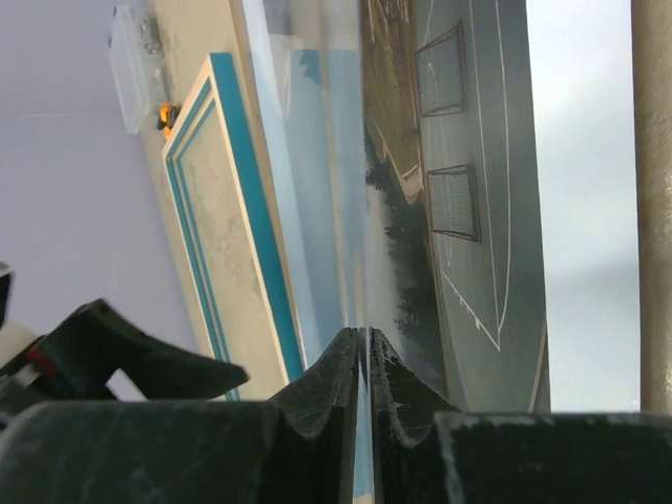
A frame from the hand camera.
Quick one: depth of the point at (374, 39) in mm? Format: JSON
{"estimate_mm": 237}
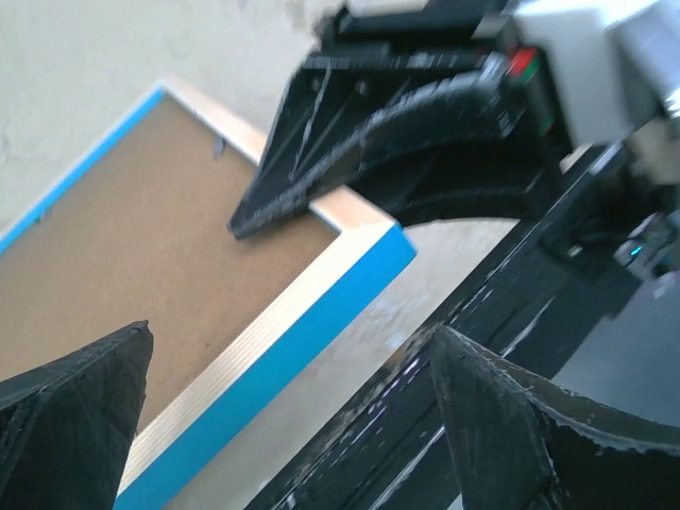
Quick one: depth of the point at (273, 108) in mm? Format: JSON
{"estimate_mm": 544}
